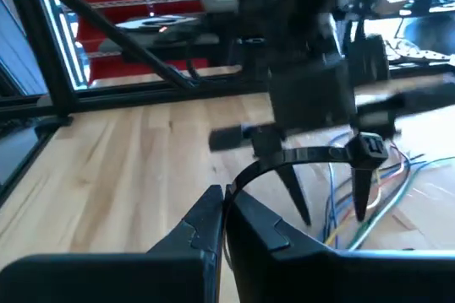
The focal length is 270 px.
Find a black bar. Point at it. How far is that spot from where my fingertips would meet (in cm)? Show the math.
Where the fingertips would meet: at (227, 198), depth ≈ 10.9 cm
Black bar: at (36, 24), depth ≈ 41.3 cm
Forward = object depth − fingertip depth = 41.3 − 10.9 = 30.4 cm
Right of the fingertips ≈ -26.1 cm
Down from the fingertips ≈ -21.4 cm
Total distance = √(forward² + right² + down²) = √(30.4² + (-26.1)² + (-21.4)²) = 45.4 cm
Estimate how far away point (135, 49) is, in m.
0.43
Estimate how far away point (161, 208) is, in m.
0.28
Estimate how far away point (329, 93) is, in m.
0.16
